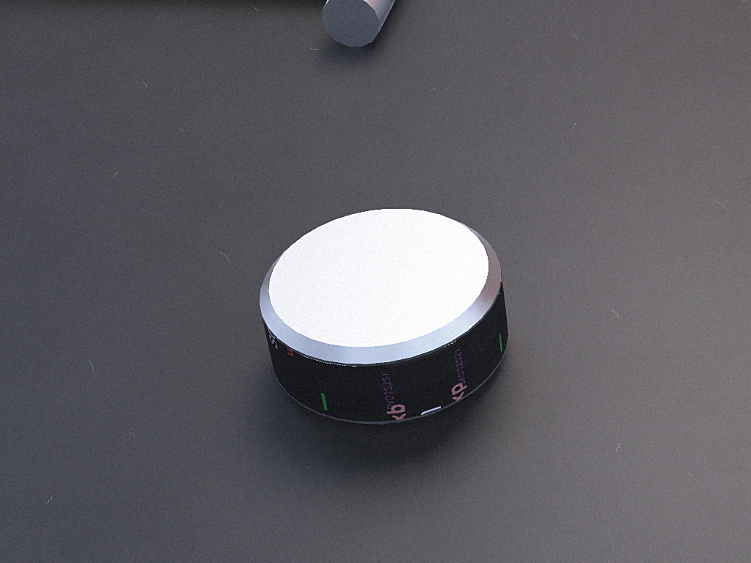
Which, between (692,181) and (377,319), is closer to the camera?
(377,319)

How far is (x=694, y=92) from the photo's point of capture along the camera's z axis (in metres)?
0.78

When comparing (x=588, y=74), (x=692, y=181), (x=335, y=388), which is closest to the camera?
(x=335, y=388)

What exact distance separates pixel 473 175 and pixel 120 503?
0.690 feet

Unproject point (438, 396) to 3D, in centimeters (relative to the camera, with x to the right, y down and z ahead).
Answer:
(2.1, 3.9, 64.0)

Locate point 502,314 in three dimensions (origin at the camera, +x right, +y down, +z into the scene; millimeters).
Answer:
(44, 12, 655)

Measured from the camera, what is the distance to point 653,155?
75.1cm

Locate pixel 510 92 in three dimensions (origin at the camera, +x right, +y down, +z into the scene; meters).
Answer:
(0.057, -0.080, 0.801)

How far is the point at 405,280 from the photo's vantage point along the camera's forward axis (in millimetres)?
653

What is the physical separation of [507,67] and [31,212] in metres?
0.21

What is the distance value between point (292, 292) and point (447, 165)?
0.13 m

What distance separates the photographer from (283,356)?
25.49 inches

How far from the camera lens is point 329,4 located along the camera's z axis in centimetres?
83.7

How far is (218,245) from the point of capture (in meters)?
0.74

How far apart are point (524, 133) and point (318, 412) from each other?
0.18 meters

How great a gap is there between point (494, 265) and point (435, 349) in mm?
45

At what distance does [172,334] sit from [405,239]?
98mm

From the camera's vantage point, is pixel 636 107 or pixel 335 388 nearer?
pixel 335 388

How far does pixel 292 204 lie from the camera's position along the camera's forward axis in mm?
758

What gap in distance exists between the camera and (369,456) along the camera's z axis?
0.64 meters

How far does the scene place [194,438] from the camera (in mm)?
656

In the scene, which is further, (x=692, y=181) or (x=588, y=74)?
(x=588, y=74)

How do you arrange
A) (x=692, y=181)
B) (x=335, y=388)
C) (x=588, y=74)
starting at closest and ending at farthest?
(x=335, y=388)
(x=692, y=181)
(x=588, y=74)
